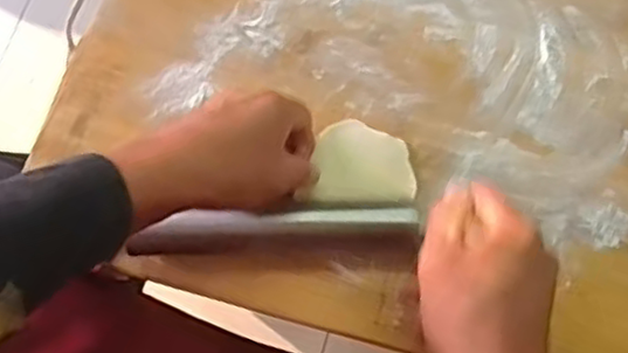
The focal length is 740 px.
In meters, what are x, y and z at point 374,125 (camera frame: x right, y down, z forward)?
(0.047, -0.039, 0.569)

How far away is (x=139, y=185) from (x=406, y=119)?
0.229 metres

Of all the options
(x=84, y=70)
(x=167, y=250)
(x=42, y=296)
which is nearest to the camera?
(x=42, y=296)

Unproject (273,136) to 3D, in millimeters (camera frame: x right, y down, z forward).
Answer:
(-25, -26, 477)

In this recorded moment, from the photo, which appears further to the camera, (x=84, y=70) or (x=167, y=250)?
(x=84, y=70)

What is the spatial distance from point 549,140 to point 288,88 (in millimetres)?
205

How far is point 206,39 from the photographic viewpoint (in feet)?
1.944

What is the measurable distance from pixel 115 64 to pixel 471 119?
0.915 feet

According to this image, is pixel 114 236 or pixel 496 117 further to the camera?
pixel 496 117

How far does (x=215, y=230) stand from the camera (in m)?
0.519

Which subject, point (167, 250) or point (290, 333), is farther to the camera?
point (290, 333)

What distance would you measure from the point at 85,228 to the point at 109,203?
0.016 m

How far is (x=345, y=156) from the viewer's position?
0.555 m

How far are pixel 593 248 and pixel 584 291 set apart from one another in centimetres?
3.2

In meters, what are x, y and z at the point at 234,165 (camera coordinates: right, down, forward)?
(-0.046, -0.008, 0.455)

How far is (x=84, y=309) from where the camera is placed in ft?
1.813

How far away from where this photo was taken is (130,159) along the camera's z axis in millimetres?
419

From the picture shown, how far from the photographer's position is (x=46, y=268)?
1.278ft

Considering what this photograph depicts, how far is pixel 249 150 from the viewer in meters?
0.461

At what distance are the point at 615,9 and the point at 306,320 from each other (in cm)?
34.1

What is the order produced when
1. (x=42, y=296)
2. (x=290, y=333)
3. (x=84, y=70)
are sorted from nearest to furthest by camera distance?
(x=42, y=296) → (x=84, y=70) → (x=290, y=333)

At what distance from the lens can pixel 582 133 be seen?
21.86 inches

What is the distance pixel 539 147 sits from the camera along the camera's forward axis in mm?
557
